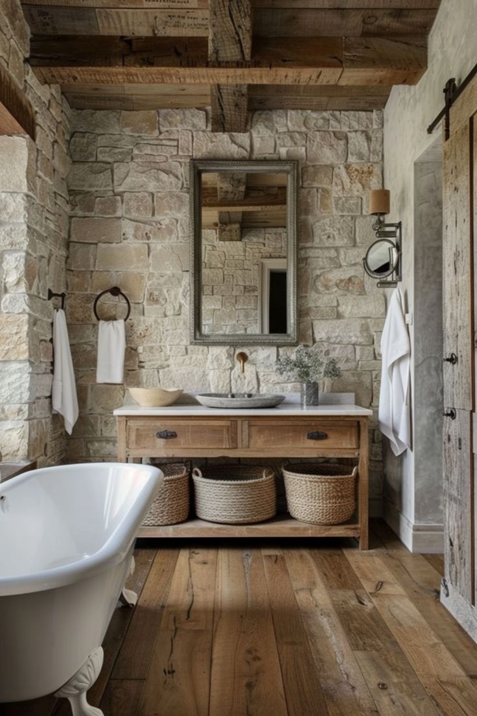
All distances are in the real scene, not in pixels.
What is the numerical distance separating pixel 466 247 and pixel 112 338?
7.68 feet

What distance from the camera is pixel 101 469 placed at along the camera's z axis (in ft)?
8.73

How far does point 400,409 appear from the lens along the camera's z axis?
11.3 ft

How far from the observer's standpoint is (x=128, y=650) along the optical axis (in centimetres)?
223

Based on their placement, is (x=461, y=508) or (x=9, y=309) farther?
(x=9, y=309)

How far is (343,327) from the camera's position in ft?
13.1

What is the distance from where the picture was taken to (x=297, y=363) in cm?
377

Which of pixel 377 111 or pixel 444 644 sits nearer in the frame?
pixel 444 644

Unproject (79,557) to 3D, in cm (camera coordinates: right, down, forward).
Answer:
(-68, 86, 252)

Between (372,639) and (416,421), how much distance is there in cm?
140

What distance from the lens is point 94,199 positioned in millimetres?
3967

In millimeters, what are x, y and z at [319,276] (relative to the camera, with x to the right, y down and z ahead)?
(556, -556, 4004)

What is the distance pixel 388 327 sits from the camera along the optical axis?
3551 millimetres

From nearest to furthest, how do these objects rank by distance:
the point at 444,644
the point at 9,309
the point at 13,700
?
the point at 13,700 → the point at 444,644 → the point at 9,309

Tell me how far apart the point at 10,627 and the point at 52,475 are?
4.07 feet

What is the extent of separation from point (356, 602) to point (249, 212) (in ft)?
8.23

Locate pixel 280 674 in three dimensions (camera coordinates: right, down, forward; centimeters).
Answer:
(15, 110, 203)

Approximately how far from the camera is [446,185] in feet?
8.63

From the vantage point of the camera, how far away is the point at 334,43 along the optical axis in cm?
318

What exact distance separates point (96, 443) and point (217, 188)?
6.27 ft

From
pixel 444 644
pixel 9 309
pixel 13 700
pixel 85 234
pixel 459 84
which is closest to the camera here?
pixel 13 700

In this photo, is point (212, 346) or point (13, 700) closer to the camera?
point (13, 700)

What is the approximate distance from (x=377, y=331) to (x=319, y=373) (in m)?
0.55
